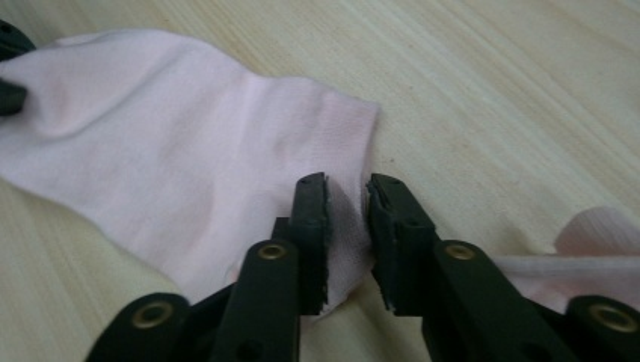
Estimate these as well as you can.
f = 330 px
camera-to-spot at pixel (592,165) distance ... 111 mm.
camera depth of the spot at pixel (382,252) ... 82 mm.
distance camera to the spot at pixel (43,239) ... 123 mm.
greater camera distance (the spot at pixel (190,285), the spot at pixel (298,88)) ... The spot at pixel (298,88).
